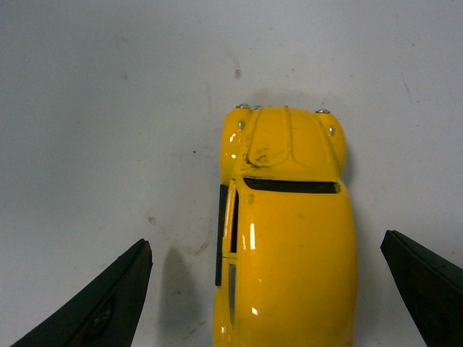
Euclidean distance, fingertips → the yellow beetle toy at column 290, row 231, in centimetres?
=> 2.1
